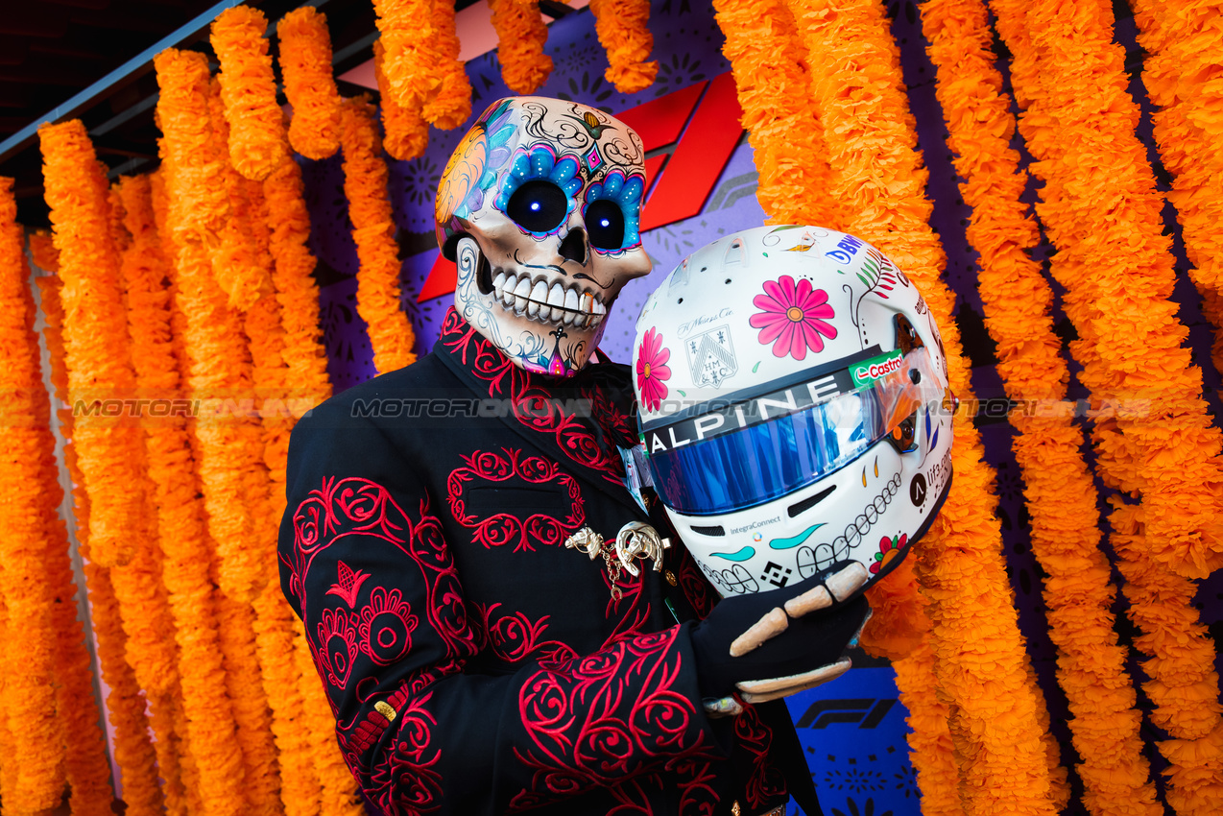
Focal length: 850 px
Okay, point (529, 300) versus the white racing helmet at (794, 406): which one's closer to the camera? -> The white racing helmet at (794, 406) is nearer.
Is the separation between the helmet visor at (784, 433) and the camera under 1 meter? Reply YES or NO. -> YES
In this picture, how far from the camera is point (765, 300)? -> Looks like 0.664 meters.
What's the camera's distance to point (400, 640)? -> It's roughly 0.652 meters from the lens.
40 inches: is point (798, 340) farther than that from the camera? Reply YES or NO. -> NO
